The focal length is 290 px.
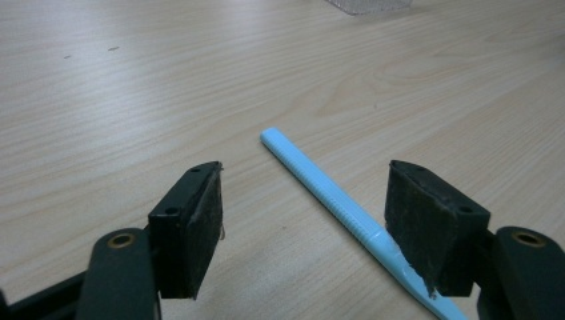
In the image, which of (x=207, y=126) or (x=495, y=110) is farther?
(x=495, y=110)

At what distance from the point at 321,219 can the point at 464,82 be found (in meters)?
0.195

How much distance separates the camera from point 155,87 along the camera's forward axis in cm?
20.3

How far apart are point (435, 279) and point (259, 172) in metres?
0.102

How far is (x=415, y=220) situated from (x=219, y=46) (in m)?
0.225

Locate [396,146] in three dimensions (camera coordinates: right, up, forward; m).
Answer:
(0.072, 0.009, 0.182)

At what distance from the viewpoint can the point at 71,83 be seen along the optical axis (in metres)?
0.198

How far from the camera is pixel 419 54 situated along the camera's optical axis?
0.274 metres

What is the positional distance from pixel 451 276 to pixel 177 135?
151 millimetres

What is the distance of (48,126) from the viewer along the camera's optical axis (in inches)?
6.64

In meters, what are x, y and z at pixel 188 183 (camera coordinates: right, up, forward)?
(-0.027, -0.007, 0.082)

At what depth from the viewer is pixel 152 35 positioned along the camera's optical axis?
254 mm

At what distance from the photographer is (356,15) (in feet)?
1.069

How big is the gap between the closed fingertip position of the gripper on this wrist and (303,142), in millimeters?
66

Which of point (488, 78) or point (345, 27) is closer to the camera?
point (488, 78)

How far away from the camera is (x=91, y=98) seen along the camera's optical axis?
0.619 feet

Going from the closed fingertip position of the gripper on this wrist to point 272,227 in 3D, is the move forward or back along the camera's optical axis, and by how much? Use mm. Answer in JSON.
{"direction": "forward", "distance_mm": 22}

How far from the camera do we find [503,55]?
288 millimetres

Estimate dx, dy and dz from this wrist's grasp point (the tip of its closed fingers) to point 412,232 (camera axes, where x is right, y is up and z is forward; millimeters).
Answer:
(28, -14, -30)

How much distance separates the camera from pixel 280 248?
129 mm

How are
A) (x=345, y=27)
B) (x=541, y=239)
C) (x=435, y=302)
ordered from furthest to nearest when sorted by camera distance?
(x=345, y=27) > (x=435, y=302) > (x=541, y=239)

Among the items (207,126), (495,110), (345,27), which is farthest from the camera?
(345,27)

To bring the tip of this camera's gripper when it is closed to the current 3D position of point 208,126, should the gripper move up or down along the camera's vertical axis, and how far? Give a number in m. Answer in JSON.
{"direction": "up", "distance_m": 0.029}

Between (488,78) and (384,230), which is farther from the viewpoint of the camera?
(488,78)

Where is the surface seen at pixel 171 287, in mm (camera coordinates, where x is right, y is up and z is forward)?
(-27, -31, 69)

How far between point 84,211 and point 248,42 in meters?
0.192

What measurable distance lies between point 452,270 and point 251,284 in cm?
7.6
